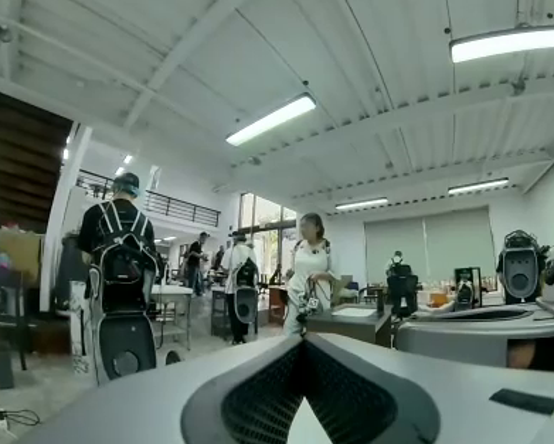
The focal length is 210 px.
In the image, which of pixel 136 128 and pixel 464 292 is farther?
pixel 464 292

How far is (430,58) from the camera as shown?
131.6 cm

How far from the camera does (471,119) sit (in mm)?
1858

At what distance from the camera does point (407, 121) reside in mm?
1934

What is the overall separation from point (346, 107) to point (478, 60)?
143.0 cm

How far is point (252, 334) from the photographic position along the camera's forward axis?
323.7cm

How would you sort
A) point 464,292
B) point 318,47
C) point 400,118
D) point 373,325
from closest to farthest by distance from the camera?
point 373,325 → point 318,47 → point 400,118 → point 464,292

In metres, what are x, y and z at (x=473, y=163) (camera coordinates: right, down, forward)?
(3.311, -1.021, 2.666)

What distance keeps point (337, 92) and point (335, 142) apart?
666 millimetres

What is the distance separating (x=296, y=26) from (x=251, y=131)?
1.12 meters

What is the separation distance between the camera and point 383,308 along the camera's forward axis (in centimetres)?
137.3

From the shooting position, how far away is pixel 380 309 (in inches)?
53.98

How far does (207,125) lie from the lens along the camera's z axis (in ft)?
8.62

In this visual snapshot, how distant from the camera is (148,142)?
262.6 centimetres

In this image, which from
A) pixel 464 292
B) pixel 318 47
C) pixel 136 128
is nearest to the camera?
pixel 318 47

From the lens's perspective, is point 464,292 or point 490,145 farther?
point 464,292

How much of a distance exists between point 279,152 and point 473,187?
3407 mm

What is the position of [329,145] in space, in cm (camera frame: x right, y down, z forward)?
(65.2, -98.2, 257.1)

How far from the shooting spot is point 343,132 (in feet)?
7.95

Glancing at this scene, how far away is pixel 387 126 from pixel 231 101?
177.1cm

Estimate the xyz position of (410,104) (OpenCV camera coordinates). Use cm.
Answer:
(143.0, -132.0, 189.7)

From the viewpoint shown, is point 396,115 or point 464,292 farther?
point 464,292

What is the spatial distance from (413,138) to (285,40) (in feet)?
6.87
